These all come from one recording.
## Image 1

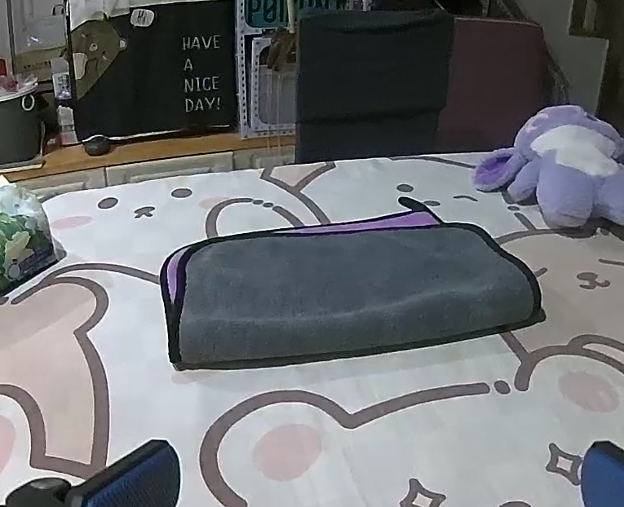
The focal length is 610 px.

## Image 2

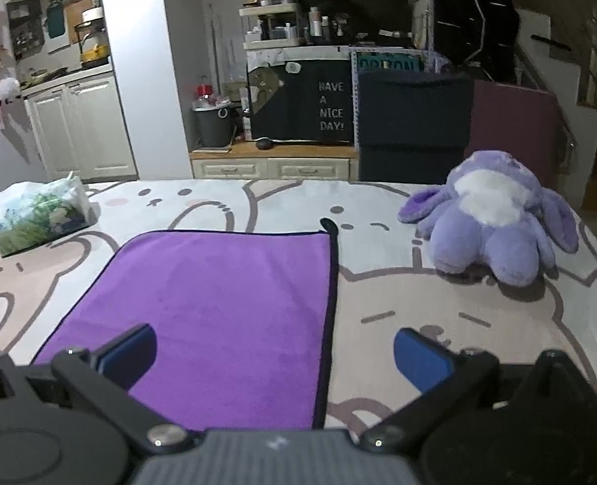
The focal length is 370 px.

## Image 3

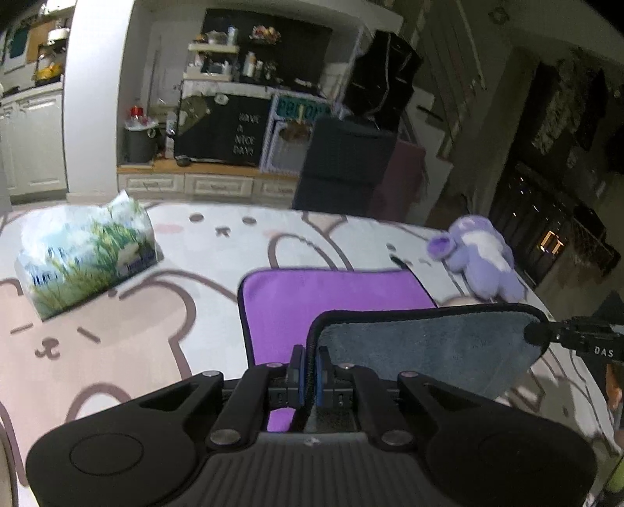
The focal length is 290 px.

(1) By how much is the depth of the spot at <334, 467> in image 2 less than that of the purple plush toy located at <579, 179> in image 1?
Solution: 0.56 m
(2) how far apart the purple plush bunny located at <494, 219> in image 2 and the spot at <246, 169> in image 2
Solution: 1.96 m
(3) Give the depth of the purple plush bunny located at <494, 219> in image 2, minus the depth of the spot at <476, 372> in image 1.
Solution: -0.08 m
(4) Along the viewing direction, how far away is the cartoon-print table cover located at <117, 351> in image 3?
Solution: 0.24 m
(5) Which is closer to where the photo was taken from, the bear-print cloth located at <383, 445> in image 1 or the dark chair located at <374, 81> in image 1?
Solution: The bear-print cloth
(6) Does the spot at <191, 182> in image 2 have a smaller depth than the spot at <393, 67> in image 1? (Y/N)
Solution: Y
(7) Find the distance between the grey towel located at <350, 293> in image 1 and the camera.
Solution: 0.50 m
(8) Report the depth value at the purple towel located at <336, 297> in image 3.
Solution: 0.38 m
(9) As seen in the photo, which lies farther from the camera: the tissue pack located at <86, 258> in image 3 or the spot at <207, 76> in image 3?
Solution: The spot at <207, 76> in image 3
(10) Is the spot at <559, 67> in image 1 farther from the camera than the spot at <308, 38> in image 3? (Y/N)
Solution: Y
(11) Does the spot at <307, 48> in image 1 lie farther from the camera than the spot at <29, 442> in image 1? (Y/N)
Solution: Y
